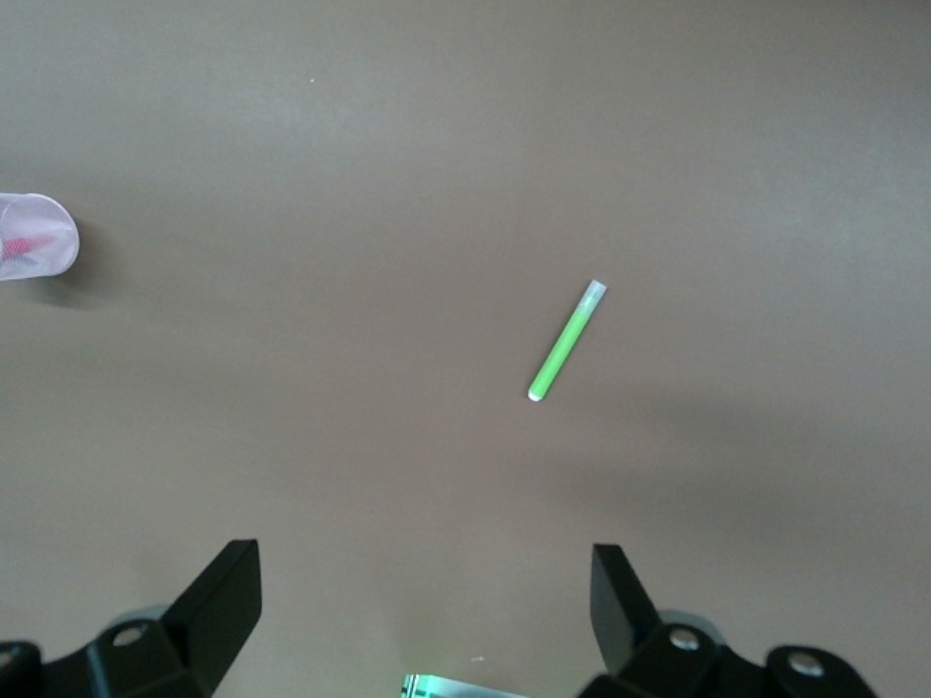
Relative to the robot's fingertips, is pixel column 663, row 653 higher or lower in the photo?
lower
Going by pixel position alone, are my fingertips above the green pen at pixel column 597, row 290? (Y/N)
N
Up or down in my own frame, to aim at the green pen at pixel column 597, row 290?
up
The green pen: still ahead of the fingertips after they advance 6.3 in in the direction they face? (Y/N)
Y
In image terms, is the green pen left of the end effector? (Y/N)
N
